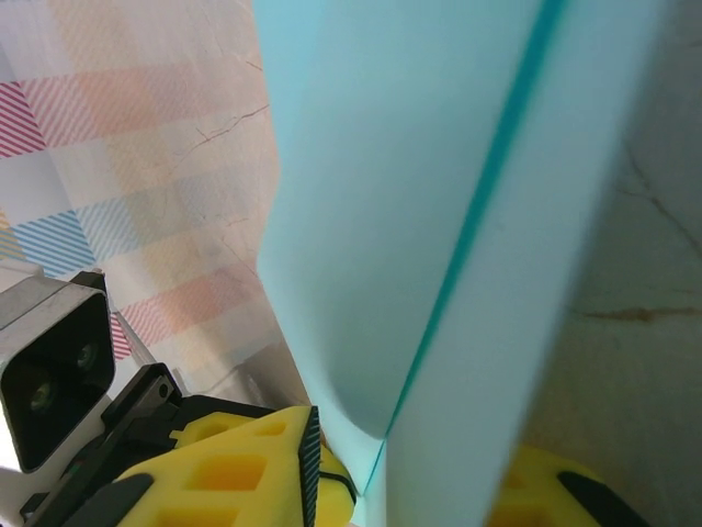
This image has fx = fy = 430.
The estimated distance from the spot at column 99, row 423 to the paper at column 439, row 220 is 0.163 meters.
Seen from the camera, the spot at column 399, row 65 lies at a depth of 0.064 meters.
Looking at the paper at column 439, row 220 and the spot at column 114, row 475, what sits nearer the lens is the paper at column 439, row 220.
